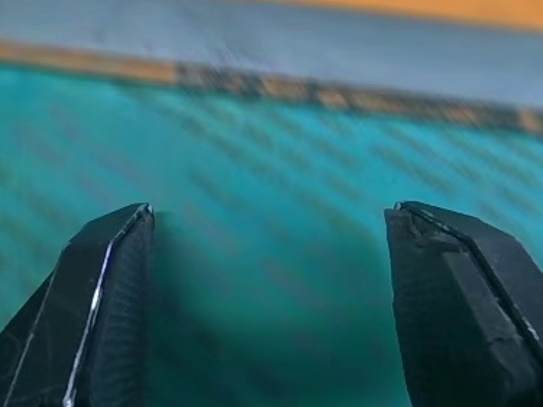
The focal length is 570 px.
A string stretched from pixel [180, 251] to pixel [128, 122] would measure 3.2 cm.
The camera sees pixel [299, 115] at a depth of 12.6 cm.
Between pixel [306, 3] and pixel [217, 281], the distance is 5.4 cm.
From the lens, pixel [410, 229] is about 9.8 cm away.
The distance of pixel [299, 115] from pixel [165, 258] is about 4.3 cm.
